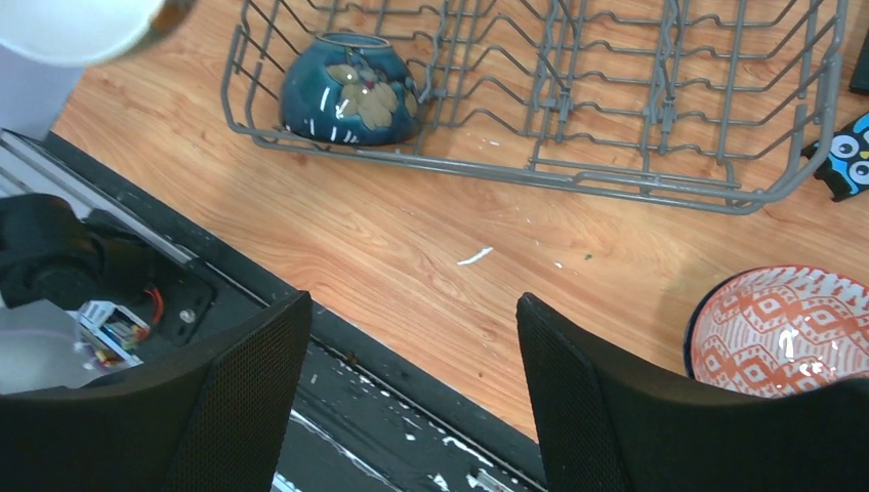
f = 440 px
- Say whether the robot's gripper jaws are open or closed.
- The gripper jaws are open.
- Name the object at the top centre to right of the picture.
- A grey wire dish rack
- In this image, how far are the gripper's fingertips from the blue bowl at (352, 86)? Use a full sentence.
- Distance from the claw tips to the blue bowl at (352, 86) is estimated at 22.9 centimetres.
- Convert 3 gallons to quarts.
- Three gallons is equal to 12 quarts.
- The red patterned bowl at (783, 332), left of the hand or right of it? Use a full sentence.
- The red patterned bowl at (783, 332) lies to the gripper's right.
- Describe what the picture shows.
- A gripper is held over a wood-grain tabletop with a grey wire rack holding a blue floral bowl, a red and white patterned bowl to the right, and some dark equipment on the left.
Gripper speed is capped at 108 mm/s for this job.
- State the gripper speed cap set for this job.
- 108 mm/s
